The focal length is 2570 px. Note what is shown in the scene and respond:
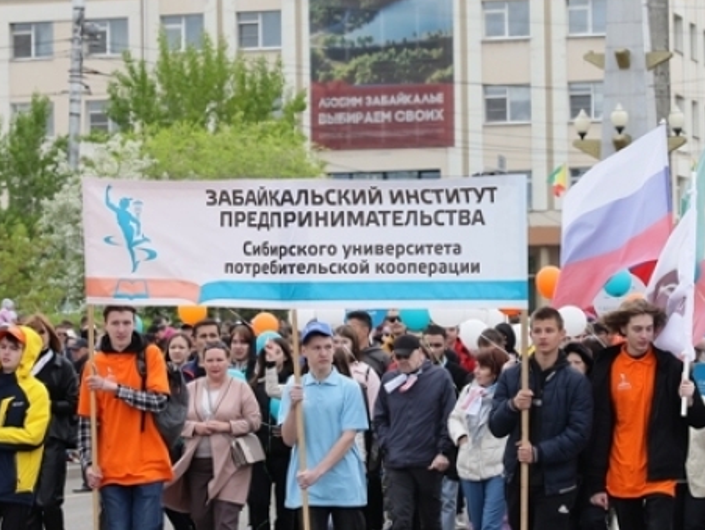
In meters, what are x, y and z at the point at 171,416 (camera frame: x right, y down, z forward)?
(-1.01, 0.84, 14.38)

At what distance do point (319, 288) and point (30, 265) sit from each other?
4727cm

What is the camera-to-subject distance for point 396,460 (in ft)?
57.2

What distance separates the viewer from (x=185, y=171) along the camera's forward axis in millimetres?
61863

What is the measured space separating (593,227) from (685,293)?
1.41 m

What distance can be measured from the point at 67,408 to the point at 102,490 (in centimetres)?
102

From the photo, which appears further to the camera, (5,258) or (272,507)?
(5,258)

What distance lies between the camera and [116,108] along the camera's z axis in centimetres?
6824

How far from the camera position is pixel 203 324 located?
20.3 m

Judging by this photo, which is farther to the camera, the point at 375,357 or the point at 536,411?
the point at 375,357

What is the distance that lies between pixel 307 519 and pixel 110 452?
121cm

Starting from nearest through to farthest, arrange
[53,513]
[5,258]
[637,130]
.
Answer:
[53,513], [637,130], [5,258]

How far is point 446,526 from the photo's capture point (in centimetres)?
1920

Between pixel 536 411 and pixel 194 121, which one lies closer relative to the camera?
pixel 536 411

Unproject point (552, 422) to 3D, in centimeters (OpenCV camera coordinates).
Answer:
(105, 83, 1350)

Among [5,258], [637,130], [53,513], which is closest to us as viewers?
[53,513]

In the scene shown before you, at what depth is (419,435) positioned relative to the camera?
17.5 meters

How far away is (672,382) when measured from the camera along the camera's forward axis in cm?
1319

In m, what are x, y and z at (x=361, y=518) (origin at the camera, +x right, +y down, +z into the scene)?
(0.05, 1.39, 14.17)

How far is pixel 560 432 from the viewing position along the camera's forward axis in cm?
1348

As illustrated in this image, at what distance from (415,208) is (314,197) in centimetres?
58

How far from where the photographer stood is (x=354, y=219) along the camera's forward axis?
14824 mm

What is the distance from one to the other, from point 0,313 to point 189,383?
266 centimetres
